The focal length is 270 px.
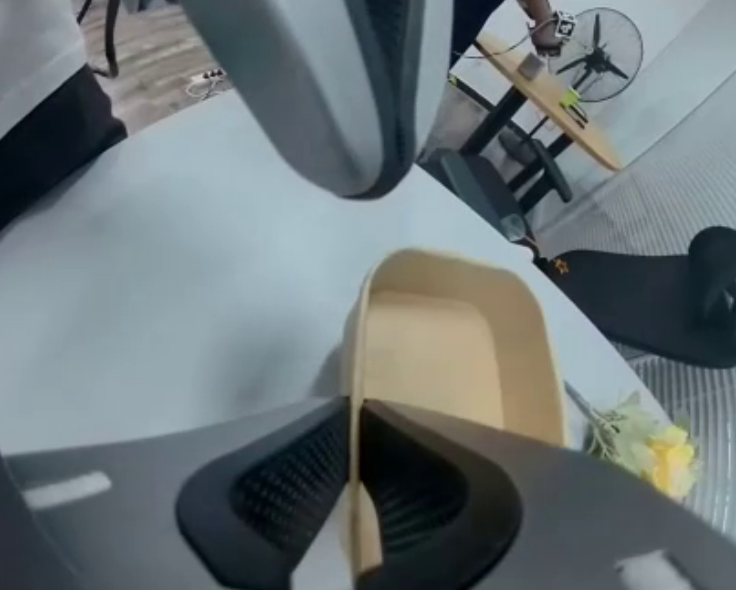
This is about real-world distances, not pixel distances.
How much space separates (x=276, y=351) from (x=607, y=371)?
38.6 cm

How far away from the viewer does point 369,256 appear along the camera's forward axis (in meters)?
0.204

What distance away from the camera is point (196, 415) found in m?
0.129

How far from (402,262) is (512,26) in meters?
2.681

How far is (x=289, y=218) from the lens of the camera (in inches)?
7.38

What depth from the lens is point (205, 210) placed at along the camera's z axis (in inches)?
6.46

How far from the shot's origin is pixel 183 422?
0.409 ft

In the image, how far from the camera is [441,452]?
7.4 centimetres

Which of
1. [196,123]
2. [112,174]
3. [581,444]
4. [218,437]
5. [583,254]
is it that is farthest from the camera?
[583,254]

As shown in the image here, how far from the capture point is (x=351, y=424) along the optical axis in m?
0.114

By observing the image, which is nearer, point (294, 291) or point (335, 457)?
point (335, 457)

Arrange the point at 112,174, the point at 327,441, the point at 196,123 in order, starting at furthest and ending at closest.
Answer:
the point at 196,123 > the point at 112,174 > the point at 327,441

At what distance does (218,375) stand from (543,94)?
1.239 metres

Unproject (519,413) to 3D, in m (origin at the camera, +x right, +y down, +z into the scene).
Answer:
(0.098, 0.079, 0.163)

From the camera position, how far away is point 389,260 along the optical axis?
150mm

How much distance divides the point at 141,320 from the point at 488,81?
277.5cm

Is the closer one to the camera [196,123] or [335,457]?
[335,457]

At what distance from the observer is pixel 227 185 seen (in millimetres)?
176

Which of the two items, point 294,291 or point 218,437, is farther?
point 294,291

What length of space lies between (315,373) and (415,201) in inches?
6.80

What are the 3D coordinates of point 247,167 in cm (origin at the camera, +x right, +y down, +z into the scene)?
(-9.3, -9.7, 18.7)

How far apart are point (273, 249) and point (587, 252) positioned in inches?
37.42

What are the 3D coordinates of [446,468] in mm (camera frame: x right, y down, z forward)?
(21, 48, 69)
